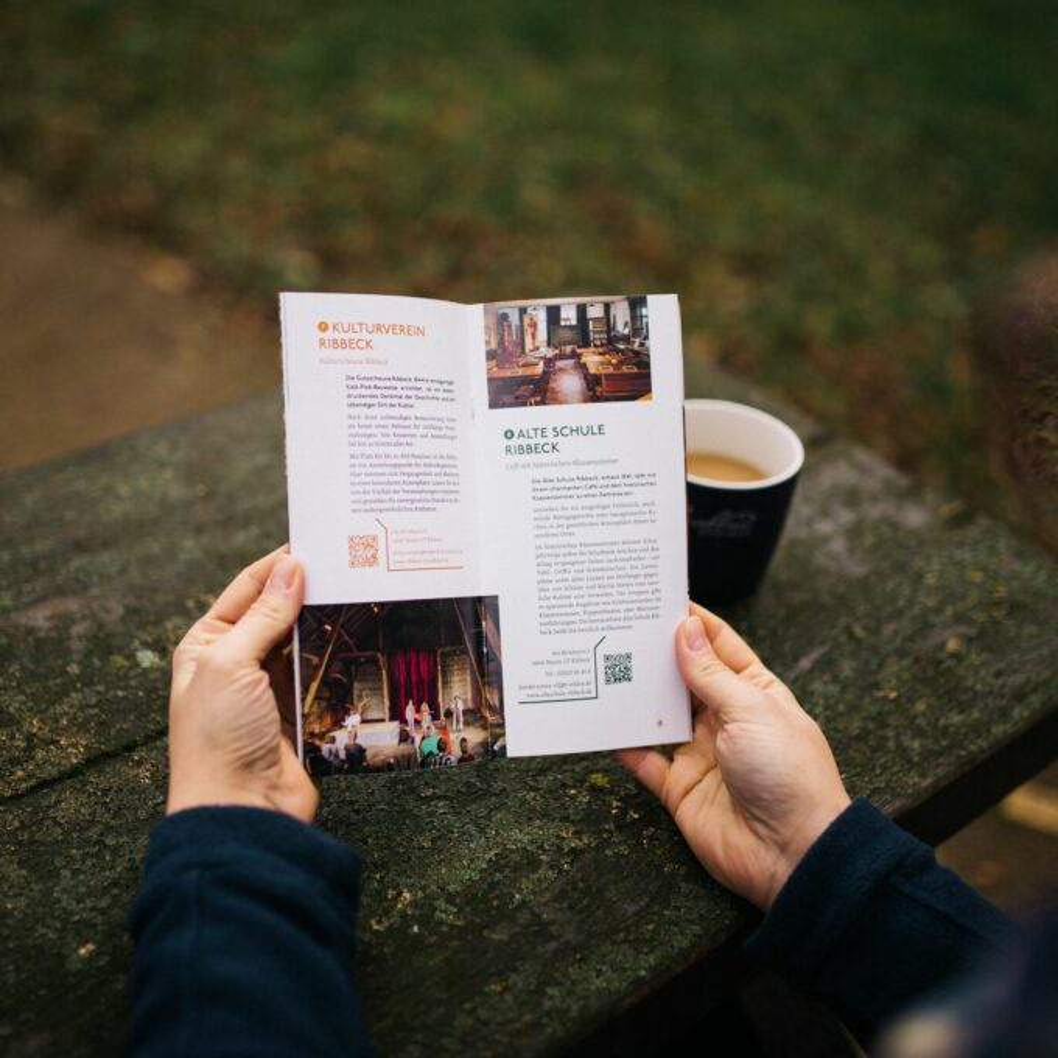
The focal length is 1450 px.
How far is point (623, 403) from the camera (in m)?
0.68
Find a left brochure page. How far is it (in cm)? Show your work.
Pixel: (383, 523)
Endpoints: (369, 299), (397, 766)
Size in pixels = √((397 - 369)² + (766 - 299)²) = 468 px
Actual size ≈ 21.3 cm
Depth = focal length · actual size / size in pixels = 1450 · 21.3 / 468 = 66.0 cm
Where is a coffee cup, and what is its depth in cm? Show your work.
Pixel: (736, 495)
Endpoints: (727, 601), (742, 405)
Size in pixels = √((742 - 727)² + (601 - 405)²) = 197 px
Actual size ≈ 10.4 cm
Depth = focal length · actual size / size in pixels = 1450 · 10.4 / 197 = 76.5 cm
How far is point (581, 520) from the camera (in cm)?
67.5
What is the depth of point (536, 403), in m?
0.68
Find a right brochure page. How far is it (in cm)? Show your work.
Pixel: (584, 518)
Endpoints: (571, 301), (596, 749)
Size in pixels = √((596 - 571)² + (749 - 301)²) = 449 px
Actual size ≈ 20.9 cm
Depth = focal length · actual size / size in pixels = 1450 · 20.9 / 449 = 67.5 cm
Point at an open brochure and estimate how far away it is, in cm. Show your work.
Pixel: (486, 528)
Endpoints: (481, 308), (486, 756)
Size in pixels = √((486 - 481)² + (756 - 308)²) = 448 px
Actual size ≈ 20.8 cm
Depth = focal length · actual size / size in pixels = 1450 · 20.8 / 448 = 67.3 cm
